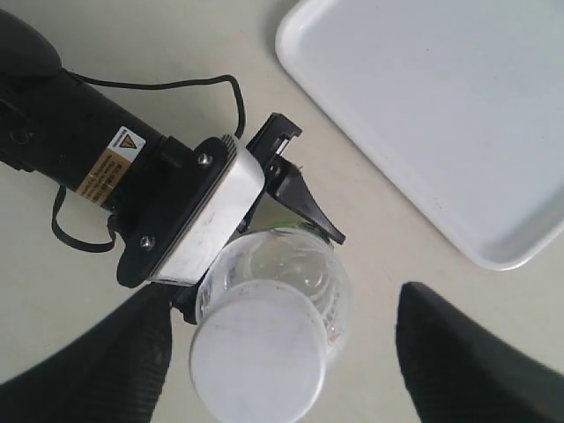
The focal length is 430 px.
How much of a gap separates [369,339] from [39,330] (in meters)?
0.283

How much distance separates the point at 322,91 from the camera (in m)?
0.353

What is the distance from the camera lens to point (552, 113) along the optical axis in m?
0.335

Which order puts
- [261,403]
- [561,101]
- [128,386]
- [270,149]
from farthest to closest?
1. [561,101]
2. [270,149]
3. [261,403]
4. [128,386]

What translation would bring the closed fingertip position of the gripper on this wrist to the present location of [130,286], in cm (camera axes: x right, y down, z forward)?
(-6.9, 0.8, 7.6)

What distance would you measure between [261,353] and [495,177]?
0.937 ft

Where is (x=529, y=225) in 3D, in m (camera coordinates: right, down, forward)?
(0.191, 0.023, 0.338)

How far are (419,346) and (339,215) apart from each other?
0.251m

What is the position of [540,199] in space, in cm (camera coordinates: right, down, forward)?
(20.0, 0.4, 33.7)

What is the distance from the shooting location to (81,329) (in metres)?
0.377

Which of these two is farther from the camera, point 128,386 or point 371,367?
point 371,367

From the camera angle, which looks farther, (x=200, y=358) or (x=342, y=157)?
(x=342, y=157)

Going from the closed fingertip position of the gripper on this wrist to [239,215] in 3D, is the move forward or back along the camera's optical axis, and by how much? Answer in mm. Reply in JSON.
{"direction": "forward", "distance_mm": 82}

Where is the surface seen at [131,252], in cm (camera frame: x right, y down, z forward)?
(-6.8, 2.6, 20.0)

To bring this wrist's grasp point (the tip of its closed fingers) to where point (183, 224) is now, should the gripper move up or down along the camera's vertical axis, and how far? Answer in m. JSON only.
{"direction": "up", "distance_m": 0.021}

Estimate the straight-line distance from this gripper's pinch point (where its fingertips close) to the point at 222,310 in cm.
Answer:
1.8

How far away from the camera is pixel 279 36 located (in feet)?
1.144

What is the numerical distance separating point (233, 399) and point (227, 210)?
0.304ft

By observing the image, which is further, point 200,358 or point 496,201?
point 496,201

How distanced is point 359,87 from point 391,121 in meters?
0.037

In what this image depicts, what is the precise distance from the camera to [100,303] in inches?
14.75

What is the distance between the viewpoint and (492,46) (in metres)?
0.339

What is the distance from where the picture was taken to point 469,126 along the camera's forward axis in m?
0.342

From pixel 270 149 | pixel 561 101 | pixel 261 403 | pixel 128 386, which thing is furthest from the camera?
pixel 561 101

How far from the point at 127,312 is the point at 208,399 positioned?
0.040 m

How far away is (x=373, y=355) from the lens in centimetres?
35.2

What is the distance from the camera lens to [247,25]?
1.177ft
